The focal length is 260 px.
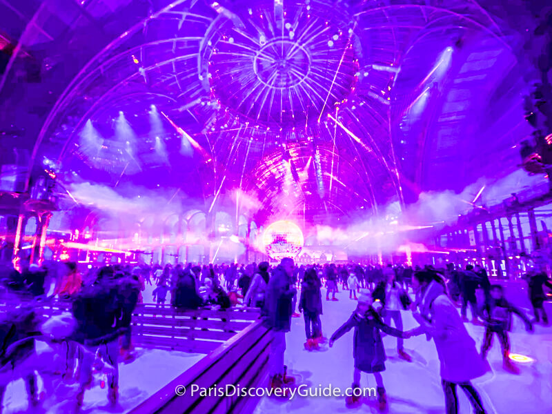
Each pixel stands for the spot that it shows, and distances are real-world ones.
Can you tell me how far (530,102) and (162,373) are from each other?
1053 centimetres

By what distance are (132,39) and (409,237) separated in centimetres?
2309

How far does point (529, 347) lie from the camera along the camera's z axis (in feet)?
16.6

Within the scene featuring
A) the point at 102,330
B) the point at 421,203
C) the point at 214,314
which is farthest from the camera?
the point at 421,203

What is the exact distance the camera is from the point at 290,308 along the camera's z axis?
12.6 feet

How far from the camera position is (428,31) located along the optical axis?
1245 centimetres

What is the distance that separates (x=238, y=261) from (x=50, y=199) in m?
20.2

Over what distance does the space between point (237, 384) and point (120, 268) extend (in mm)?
4795

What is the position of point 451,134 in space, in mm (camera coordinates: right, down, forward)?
(12023, -4984, 17516)

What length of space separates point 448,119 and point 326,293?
550 inches

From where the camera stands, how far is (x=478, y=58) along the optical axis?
517 inches

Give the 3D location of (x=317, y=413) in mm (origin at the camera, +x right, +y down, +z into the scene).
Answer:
(497, 2461, 3047)

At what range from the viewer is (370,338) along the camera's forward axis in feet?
10.7

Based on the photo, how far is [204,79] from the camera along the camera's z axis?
57.2 feet

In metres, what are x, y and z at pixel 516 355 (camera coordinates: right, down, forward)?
(4.36, 2.70, 4.64)

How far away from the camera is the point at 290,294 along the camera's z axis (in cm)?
373

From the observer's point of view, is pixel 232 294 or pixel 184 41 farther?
pixel 184 41

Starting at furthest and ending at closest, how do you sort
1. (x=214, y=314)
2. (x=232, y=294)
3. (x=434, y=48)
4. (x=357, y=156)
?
(x=357, y=156) → (x=434, y=48) → (x=232, y=294) → (x=214, y=314)

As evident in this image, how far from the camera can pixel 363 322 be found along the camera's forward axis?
3.28m

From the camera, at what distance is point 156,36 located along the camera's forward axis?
13.7 metres

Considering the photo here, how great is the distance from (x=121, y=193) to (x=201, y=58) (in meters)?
18.1

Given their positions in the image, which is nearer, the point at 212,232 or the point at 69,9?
the point at 69,9

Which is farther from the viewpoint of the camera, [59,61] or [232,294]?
[59,61]
